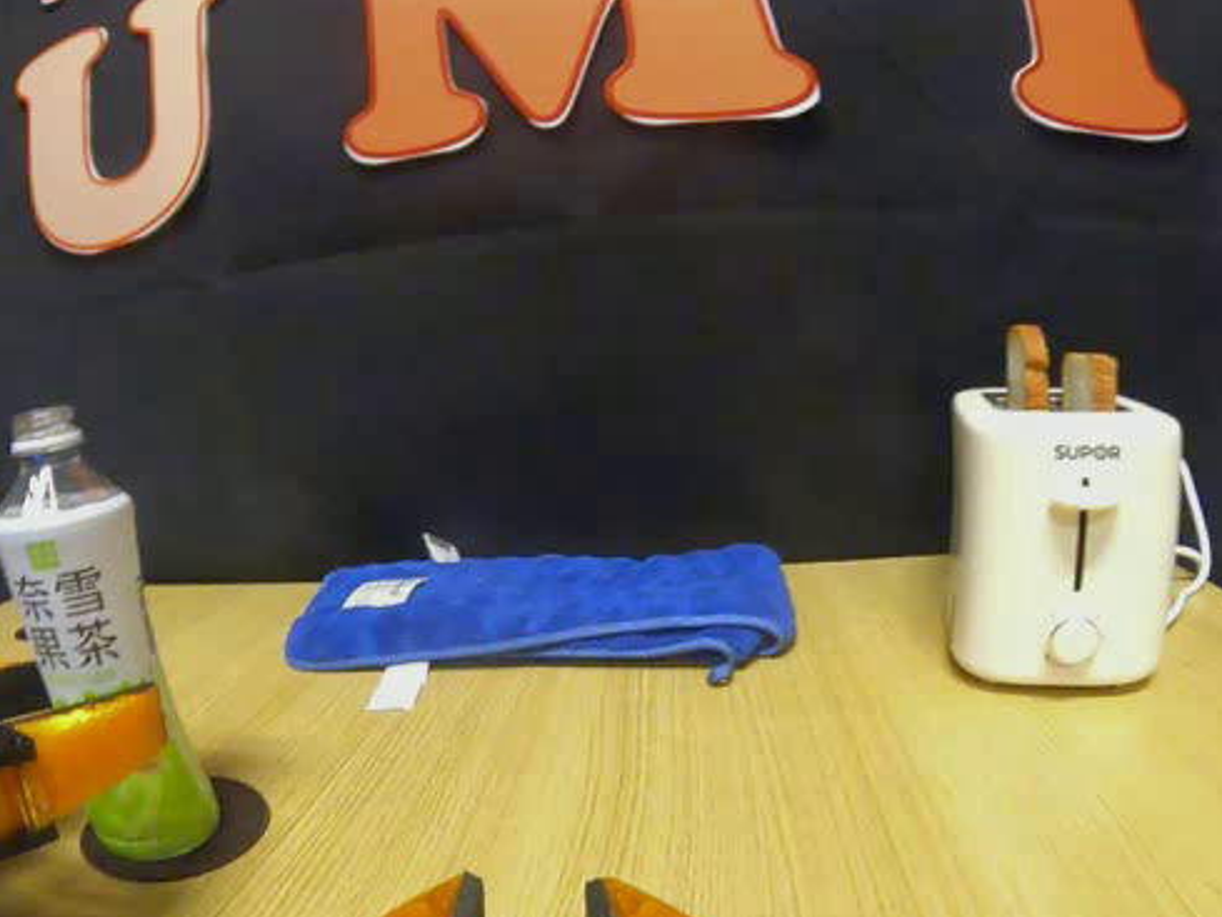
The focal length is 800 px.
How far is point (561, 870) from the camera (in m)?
0.286
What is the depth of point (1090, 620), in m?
0.339
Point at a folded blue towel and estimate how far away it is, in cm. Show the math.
Location: (546, 610)
Endpoints: (287, 635), (796, 610)
Apparent size = sqrt((796 - 287)^2 + (635 - 610)^2) = 510 px
True size: about 36.2 cm
Depth = focal length * true size / apparent size = 800 * 36.2 / 510 = 56.8 cm
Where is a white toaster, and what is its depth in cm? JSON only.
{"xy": [1070, 535], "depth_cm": 34.0}
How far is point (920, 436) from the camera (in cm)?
57.7
